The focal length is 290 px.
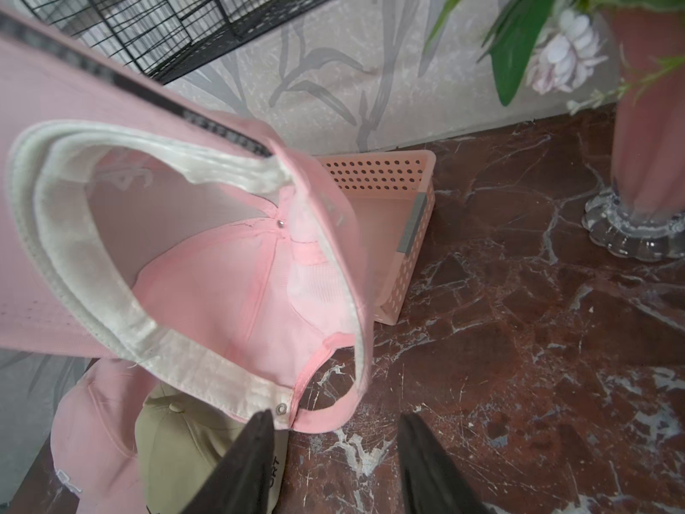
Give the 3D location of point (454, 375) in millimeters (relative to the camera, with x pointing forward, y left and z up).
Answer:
(315, -120, -119)

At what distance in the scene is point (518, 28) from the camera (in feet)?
0.532

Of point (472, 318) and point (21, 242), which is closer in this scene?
point (21, 242)

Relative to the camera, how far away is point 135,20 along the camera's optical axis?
1.558 ft

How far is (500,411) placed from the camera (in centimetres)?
28.3

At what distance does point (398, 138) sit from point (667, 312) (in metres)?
0.425

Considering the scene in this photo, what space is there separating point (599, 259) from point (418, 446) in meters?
0.348

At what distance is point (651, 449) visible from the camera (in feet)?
0.769

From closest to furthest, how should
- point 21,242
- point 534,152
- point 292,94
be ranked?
point 21,242 < point 534,152 < point 292,94

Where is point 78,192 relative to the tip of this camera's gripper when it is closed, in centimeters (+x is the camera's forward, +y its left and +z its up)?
(3.4, 11.9, 7.9)

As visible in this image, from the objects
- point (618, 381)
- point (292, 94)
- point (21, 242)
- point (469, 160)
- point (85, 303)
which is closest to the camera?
point (21, 242)

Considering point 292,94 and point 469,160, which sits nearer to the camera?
point 469,160

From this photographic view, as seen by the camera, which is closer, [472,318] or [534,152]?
[472,318]

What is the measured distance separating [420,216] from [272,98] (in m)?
0.385

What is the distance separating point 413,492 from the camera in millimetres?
78

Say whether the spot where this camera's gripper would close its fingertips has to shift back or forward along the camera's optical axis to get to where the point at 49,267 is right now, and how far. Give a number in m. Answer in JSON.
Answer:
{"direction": "forward", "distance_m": 0.039}

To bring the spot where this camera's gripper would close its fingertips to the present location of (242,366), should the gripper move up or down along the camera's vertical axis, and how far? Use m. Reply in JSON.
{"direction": "down", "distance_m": 0.026}

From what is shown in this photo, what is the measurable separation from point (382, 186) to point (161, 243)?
1.123 ft

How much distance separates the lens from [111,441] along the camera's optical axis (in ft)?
1.164

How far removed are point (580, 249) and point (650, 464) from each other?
0.185m

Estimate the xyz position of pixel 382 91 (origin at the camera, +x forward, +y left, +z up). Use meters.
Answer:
(0.491, -0.067, 0.260)

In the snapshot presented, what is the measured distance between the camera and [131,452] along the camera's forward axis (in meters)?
0.367

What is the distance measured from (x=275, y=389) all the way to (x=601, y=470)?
27.0cm

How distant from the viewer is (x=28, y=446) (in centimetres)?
56.7

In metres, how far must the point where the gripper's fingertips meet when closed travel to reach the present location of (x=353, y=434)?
0.268

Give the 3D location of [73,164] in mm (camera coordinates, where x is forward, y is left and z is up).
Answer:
(114, 110, 35)

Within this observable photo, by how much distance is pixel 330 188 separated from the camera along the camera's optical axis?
11.8 cm
